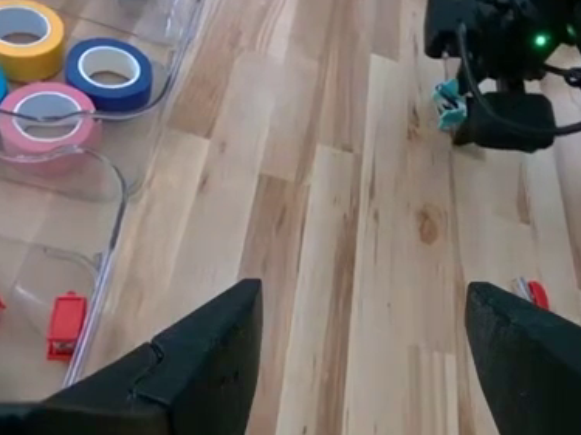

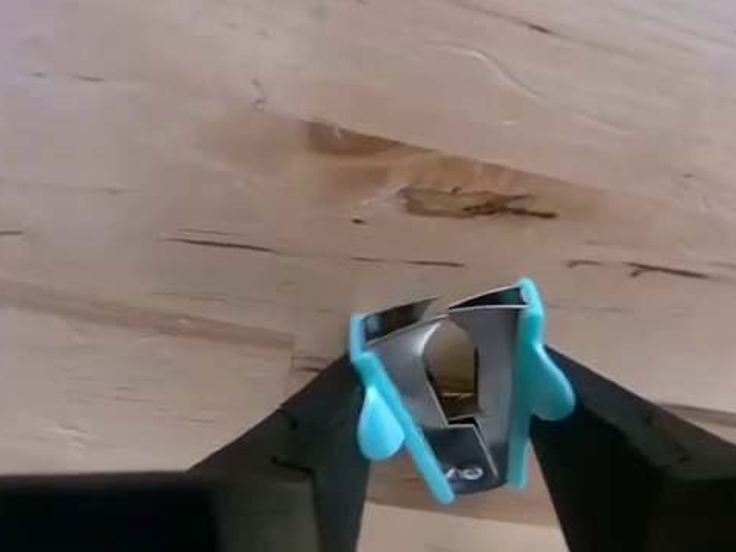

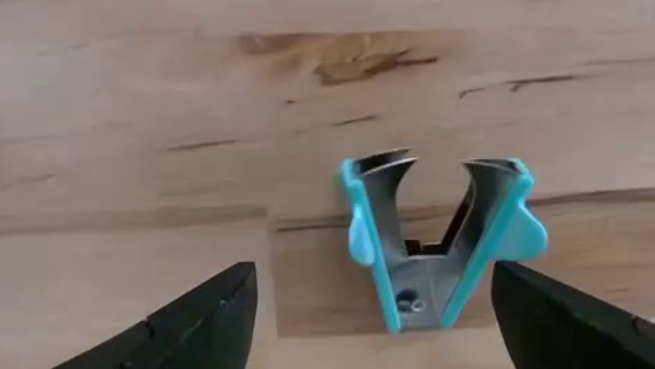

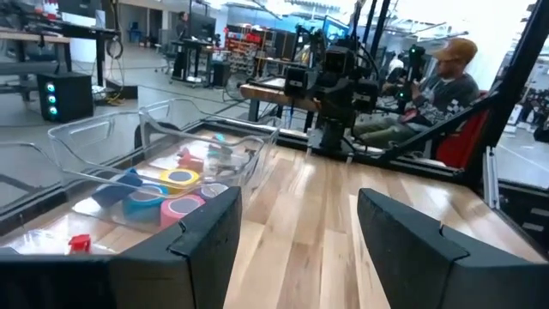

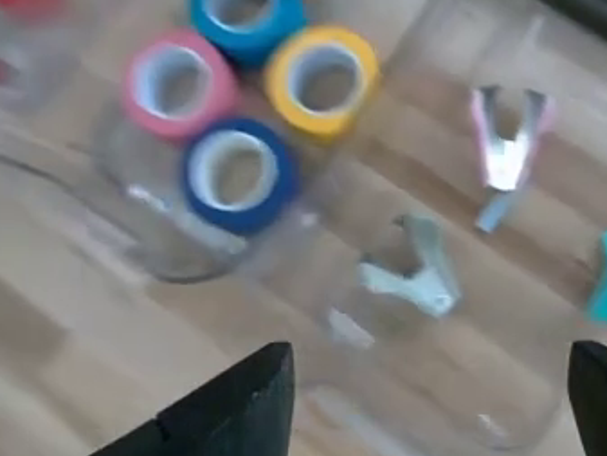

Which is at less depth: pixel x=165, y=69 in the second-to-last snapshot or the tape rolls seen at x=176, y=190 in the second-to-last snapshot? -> The tape rolls seen at x=176, y=190 in the second-to-last snapshot.
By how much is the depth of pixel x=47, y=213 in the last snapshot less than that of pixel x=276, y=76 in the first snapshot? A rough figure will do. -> 103 mm.
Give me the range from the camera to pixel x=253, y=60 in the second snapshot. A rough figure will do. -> 90 mm.
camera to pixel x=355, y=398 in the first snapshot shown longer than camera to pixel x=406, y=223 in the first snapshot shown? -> No.
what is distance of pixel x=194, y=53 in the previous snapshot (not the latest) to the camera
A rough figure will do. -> 4754 mm.
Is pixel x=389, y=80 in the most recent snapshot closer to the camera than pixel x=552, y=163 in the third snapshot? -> No.
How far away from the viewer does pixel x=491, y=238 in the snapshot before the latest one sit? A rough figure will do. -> 493 mm.
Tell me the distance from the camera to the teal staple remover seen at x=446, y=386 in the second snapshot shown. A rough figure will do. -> 104 mm.
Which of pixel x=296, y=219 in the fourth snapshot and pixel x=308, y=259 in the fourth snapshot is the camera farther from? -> Pixel x=296, y=219 in the fourth snapshot.
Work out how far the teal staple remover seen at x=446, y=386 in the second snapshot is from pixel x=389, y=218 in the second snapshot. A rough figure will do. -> 37 mm.
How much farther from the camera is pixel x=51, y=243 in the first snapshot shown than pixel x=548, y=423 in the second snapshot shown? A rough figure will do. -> 257 mm.
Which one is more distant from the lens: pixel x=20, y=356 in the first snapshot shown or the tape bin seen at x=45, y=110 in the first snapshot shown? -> The tape bin seen at x=45, y=110 in the first snapshot shown.
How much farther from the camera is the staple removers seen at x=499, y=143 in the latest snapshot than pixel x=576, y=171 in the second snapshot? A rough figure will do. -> 214 mm.
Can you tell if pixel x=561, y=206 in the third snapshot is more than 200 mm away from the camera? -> No.
